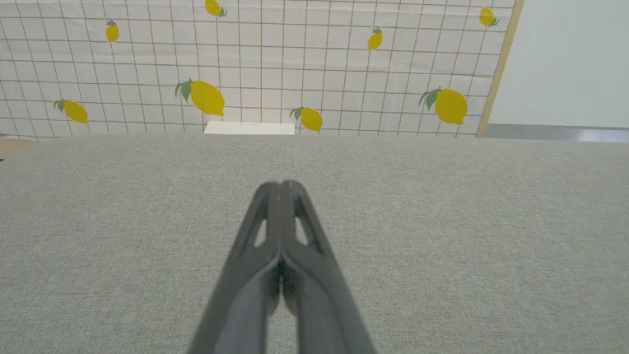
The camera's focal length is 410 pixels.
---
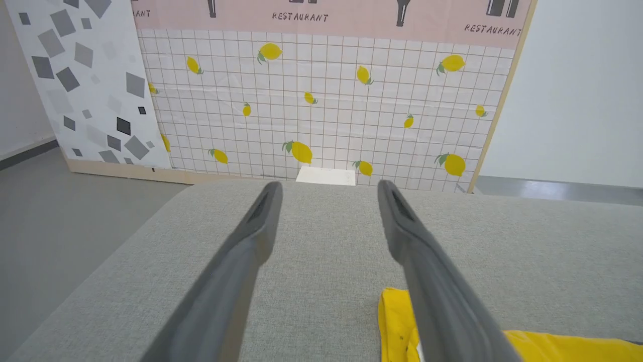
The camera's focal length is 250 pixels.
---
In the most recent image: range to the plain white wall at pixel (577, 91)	92.6 cm
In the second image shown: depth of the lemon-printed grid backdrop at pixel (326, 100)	86.9 cm
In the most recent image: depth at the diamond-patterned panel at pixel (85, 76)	90.1 cm
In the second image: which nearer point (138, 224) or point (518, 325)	point (518, 325)
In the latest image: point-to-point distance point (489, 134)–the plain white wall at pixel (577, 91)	47.1 cm
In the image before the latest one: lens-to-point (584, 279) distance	30.1 cm
